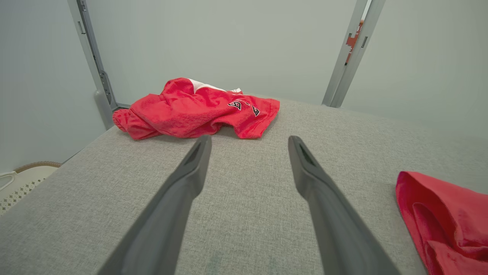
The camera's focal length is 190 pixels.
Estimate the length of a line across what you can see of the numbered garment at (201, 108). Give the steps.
True size ≈ 23.9 cm
Opposite edges: (129, 109), (279, 107)
Apparent size = √((279 - 129)² + (109 - 107)²) = 150 px
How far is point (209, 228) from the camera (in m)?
0.180
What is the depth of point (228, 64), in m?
0.720
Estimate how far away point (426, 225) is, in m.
0.181
